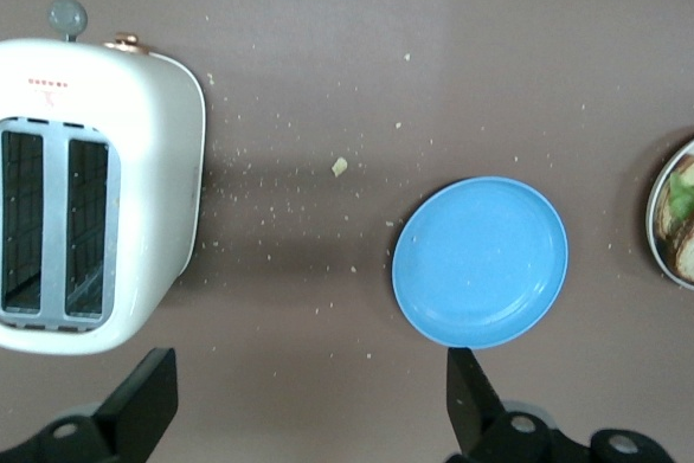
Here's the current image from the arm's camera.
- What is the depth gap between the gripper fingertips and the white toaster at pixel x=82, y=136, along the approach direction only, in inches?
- 5.7 in
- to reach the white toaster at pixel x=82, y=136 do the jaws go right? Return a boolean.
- False
